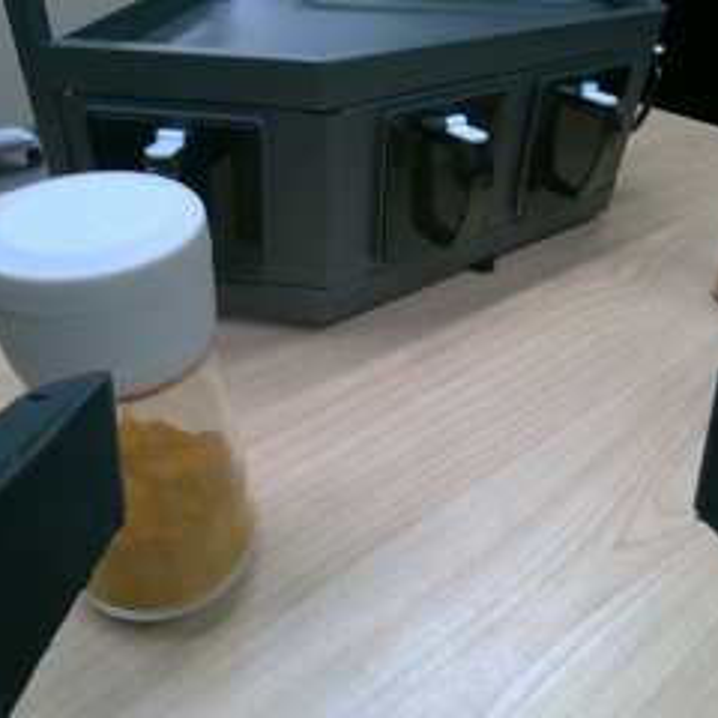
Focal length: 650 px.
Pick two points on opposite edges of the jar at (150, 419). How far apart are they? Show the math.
True size ≈ 12.5 cm
Edges: (62, 177), (215, 595)
Size in the image = √((215 − 62)² + (595 − 177)²) = 445 px
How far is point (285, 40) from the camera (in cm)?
37.3
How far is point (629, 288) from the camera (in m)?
0.35
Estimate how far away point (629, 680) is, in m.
0.18
